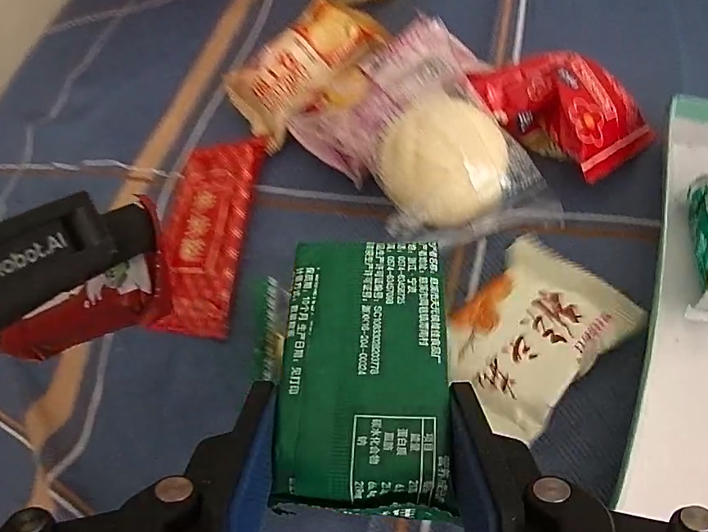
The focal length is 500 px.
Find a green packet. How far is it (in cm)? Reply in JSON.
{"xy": [362, 433], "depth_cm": 10.7}
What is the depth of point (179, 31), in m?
0.402
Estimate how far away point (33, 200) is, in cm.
36.9
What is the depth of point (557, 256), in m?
0.209
